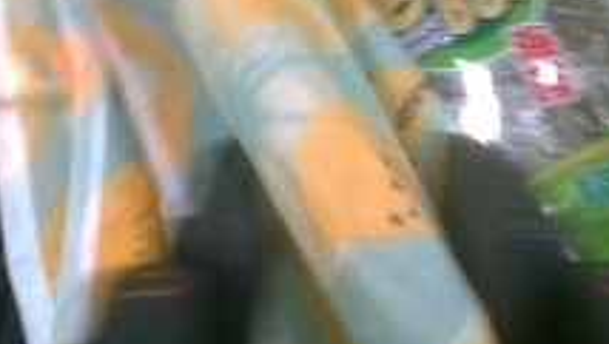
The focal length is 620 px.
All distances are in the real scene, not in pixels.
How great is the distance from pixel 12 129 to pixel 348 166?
0.089 meters

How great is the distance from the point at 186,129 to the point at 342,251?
43 mm

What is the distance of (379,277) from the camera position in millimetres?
74

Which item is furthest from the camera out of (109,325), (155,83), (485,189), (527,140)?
(527,140)

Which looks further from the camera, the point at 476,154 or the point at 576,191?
the point at 576,191

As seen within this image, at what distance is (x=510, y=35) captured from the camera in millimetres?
144

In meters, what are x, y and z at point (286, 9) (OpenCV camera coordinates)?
(-0.003, -0.023, 0.087)

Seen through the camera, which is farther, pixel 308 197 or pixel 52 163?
pixel 52 163

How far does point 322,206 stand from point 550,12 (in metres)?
0.097

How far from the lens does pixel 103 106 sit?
127mm

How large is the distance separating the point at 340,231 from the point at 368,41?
5.6 cm

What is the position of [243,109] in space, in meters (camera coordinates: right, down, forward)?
(-0.008, -0.009, 0.084)

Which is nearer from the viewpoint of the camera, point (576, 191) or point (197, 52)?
point (197, 52)

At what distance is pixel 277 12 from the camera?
0.086 meters

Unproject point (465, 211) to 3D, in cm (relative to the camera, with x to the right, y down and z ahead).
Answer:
(2.2, 0.5, 8.4)

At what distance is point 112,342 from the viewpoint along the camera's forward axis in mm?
62

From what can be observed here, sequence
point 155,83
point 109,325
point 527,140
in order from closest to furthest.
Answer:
point 109,325, point 155,83, point 527,140

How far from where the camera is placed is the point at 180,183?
0.350 ft

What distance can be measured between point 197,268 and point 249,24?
35 millimetres

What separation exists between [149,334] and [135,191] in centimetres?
5.8

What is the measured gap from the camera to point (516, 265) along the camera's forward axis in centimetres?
7.6

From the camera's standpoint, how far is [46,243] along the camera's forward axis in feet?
0.397

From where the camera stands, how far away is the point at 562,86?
0.458 feet
